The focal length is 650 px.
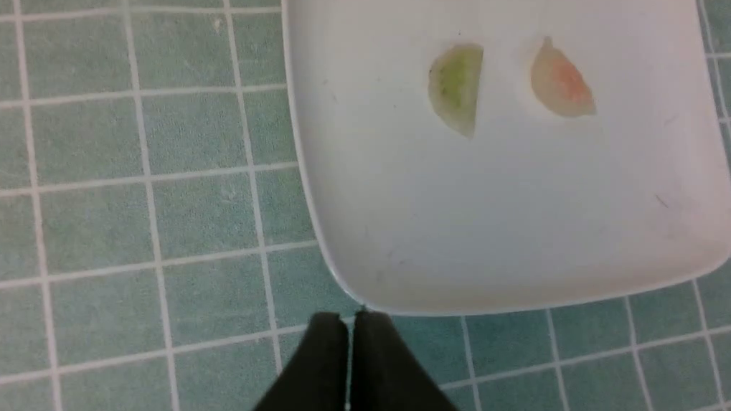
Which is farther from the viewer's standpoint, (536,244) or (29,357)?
(536,244)

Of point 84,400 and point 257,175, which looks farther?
point 257,175

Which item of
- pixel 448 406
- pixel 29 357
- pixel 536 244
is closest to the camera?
pixel 448 406

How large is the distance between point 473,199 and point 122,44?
0.18 meters

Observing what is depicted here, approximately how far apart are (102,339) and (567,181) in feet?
0.79

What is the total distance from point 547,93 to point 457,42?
0.06 metres

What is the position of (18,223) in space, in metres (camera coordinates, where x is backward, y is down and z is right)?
(-0.269, 0.008, -0.147)

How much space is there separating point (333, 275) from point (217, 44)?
124mm

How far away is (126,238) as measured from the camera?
281 mm

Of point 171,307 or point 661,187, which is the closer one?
point 171,307

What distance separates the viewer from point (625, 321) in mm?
348

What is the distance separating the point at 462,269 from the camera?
1.060ft

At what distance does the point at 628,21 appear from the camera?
378mm

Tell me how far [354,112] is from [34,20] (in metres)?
0.15

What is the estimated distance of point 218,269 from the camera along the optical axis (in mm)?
291

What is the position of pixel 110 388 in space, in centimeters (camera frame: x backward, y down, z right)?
(-27.0, 7.7, -10.7)

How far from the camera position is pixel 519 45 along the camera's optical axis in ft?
1.16

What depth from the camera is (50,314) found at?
0.877ft

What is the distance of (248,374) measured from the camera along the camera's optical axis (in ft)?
0.94

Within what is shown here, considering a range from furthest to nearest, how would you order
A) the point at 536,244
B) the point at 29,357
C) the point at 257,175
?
1. the point at 536,244
2. the point at 257,175
3. the point at 29,357

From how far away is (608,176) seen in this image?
0.36 m

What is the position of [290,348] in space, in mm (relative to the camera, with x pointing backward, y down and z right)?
(-295, 65, -34)

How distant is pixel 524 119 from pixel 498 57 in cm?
3.6
